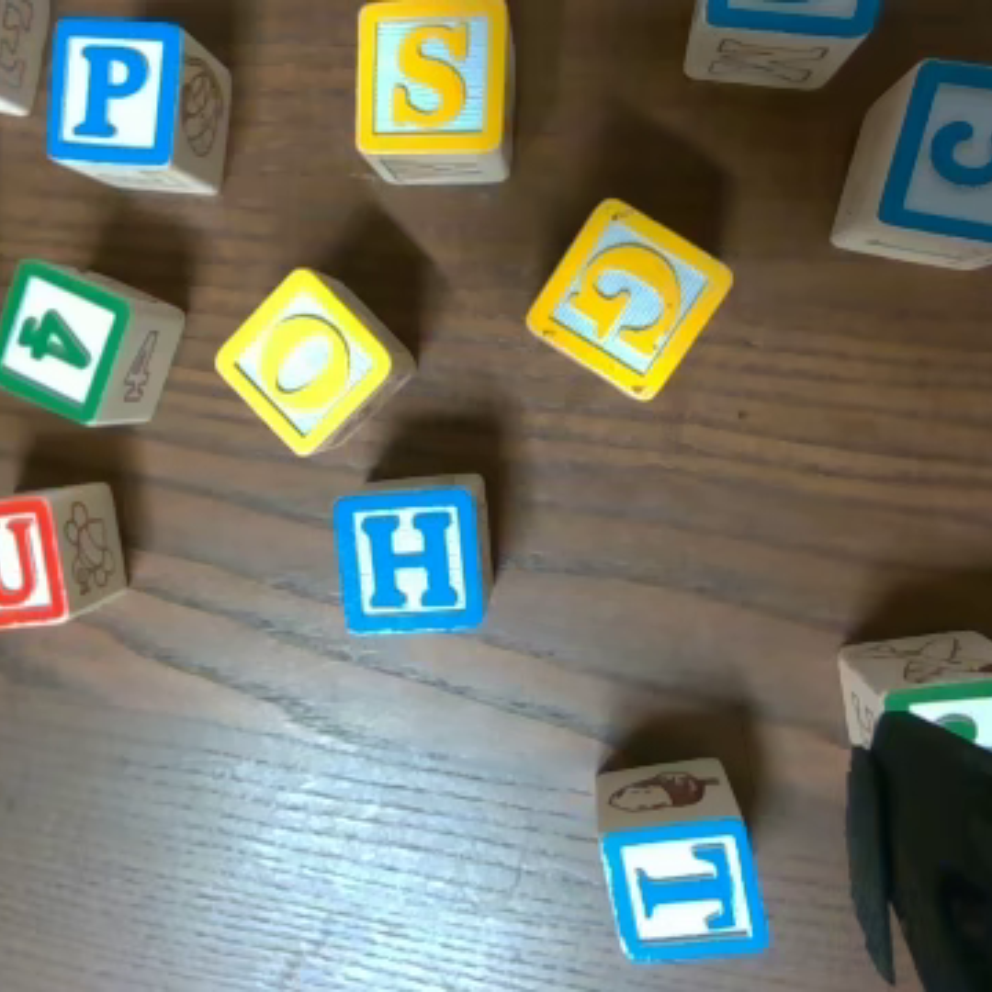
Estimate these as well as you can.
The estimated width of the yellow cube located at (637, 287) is 30 millimetres.
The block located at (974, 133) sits 160 millimetres from the camera.
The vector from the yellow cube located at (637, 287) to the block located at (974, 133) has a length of 64 millimetres.
